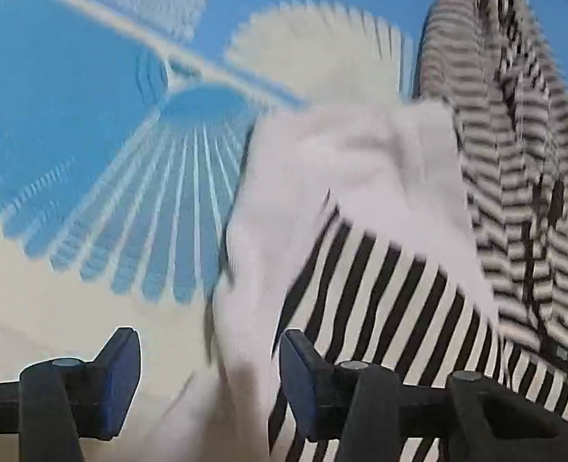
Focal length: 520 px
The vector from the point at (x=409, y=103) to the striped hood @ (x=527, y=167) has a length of 4.6 inches.
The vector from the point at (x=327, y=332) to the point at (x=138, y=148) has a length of 5.5 inches.
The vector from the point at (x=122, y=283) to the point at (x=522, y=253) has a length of 11.0 inches.
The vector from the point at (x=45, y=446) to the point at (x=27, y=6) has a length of 11.5 inches.
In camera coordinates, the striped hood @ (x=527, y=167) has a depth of 15.3 inches.
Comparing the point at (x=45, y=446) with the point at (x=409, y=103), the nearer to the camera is the point at (x=45, y=446).
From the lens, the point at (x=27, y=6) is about 10.6 inches away.
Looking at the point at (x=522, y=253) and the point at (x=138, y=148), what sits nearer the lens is the point at (x=138, y=148).
